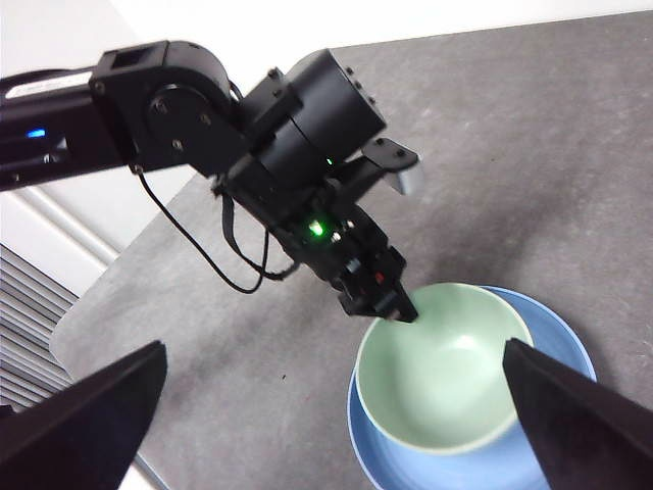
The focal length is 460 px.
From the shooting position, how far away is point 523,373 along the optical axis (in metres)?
0.11

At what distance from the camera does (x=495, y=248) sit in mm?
473

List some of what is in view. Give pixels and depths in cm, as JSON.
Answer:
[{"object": "bowl", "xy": [444, 379], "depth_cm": 39.0}, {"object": "plate", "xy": [560, 341], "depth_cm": 36.7}]

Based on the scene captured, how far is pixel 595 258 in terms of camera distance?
418 mm

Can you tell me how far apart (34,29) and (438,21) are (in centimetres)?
100.4

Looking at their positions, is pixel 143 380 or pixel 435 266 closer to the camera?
pixel 143 380

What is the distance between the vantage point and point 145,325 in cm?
66.1

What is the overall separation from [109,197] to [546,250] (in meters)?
1.34

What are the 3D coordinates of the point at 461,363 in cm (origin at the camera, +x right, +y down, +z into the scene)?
(10.8, 10.2, 39.1)

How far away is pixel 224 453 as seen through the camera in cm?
46.5

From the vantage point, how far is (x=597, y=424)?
0.08 metres

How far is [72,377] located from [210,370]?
0.26 metres

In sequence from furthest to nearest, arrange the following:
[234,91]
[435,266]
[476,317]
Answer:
[435,266], [476,317], [234,91]

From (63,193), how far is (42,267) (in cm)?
23.0

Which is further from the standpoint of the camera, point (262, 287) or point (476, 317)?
point (262, 287)

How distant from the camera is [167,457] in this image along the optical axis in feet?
1.62

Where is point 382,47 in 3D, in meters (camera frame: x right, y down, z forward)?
(0.091, -0.375, 0.882)

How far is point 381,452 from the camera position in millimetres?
383
